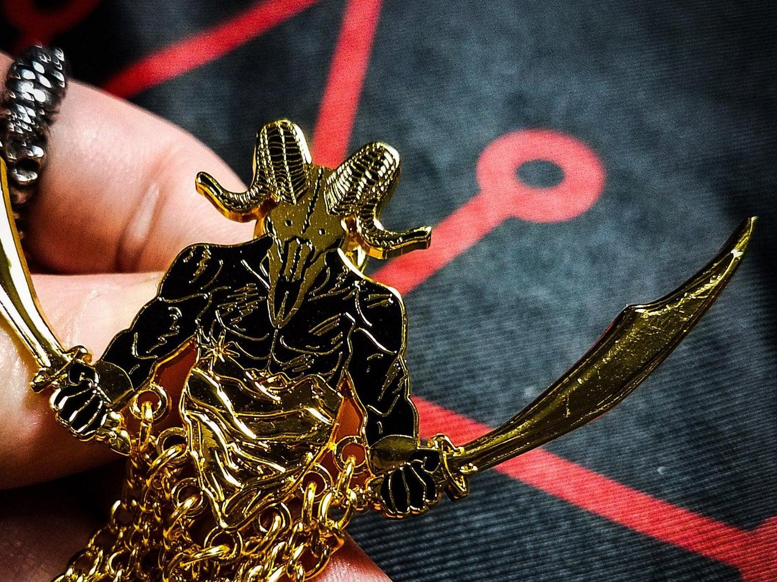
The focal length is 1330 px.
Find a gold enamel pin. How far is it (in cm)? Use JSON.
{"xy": [245, 434], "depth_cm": 11.2}
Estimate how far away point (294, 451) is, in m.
0.111
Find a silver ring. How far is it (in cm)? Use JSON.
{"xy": [29, 118], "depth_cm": 12.7}
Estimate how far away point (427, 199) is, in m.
0.152
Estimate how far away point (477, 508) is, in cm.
13.2
